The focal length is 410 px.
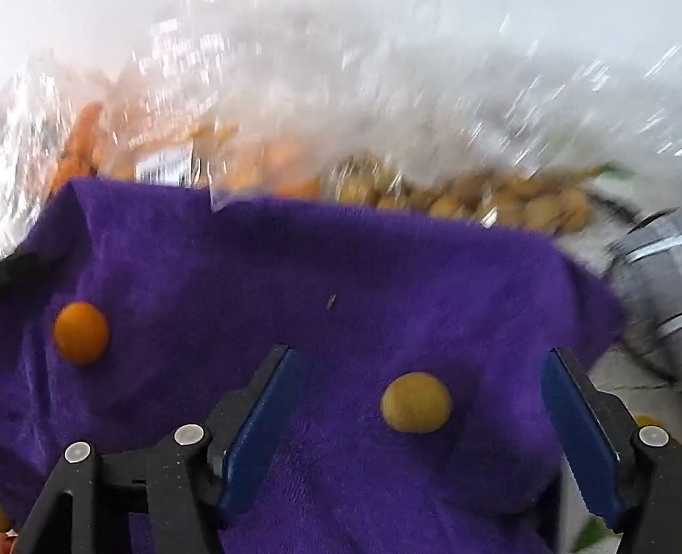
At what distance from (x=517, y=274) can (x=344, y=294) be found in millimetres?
88

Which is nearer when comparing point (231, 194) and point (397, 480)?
point (397, 480)

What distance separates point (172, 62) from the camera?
0.24m

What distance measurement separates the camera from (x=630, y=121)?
140mm

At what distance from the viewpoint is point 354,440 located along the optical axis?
17.2 centimetres

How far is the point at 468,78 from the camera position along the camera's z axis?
6.91 inches

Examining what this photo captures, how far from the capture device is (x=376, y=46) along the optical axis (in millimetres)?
208

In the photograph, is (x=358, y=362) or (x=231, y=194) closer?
(x=358, y=362)

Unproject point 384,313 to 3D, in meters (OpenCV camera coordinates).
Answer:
(0.021, 0.018, 0.207)

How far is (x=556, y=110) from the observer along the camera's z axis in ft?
0.50

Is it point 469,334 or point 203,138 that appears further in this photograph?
point 203,138

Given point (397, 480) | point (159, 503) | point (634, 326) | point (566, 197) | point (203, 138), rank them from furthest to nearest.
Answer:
point (203, 138) → point (566, 197) → point (634, 326) → point (397, 480) → point (159, 503)

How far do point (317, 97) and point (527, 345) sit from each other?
0.17 meters

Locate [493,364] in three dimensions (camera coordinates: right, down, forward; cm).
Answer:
(6.9, 4.2, 18.1)

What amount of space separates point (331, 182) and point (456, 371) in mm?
121

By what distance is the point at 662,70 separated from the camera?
0.488 ft

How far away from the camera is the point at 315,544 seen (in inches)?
5.79

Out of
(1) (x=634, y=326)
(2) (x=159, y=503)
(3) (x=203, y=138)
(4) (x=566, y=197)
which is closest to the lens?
(2) (x=159, y=503)

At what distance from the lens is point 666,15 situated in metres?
0.14

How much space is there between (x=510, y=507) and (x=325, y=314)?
127mm

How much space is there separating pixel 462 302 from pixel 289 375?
0.390ft

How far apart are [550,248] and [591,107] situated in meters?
0.07

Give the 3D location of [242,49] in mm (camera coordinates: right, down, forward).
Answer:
(-69, -143, 234)
